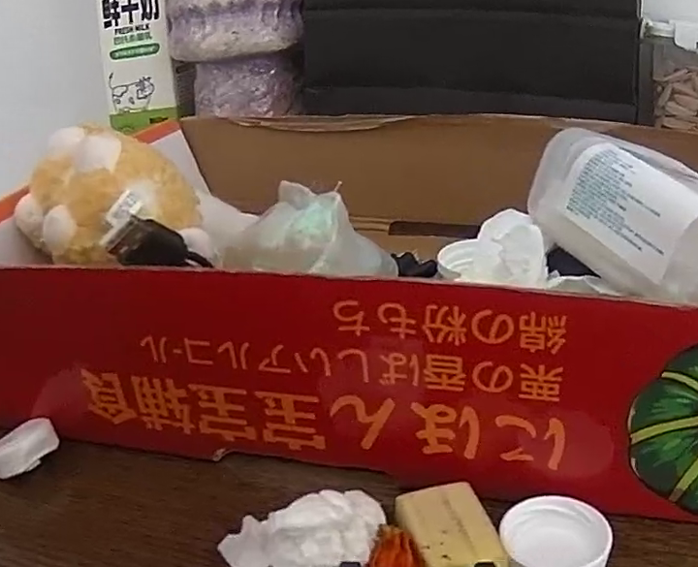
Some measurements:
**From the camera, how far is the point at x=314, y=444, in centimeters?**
Looks like 20.9 centimeters.

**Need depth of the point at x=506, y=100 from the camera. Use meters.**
Approximately 0.505 meters.

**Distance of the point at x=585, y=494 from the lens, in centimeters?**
18.8 centimeters.

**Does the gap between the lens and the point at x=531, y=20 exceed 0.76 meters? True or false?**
False.

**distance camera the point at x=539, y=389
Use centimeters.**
Roughly 17.7 centimeters from the viewpoint.

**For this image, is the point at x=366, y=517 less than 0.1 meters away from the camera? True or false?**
False.

